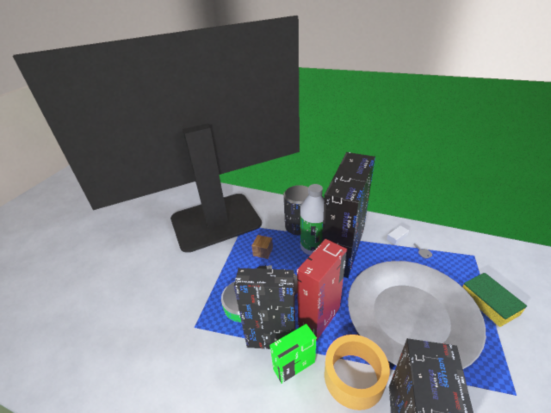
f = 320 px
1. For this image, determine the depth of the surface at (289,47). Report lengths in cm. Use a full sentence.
In this image, the depth of the surface at (289,47) is roughly 69.9cm.
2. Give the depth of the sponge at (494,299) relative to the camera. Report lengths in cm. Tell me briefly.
The depth of the sponge at (494,299) is 61.2cm.
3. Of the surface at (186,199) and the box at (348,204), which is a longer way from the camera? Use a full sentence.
Comparing how far the surface at (186,199) and the box at (348,204) are from the camera, the farther is the surface at (186,199).
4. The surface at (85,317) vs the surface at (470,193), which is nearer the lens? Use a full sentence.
Of the surface at (85,317) and the surface at (470,193), the shallower in depth is the surface at (85,317).
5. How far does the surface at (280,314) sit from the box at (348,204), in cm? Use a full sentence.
A string stretched from the box at (348,204) to the surface at (280,314) would measure 22.7cm.
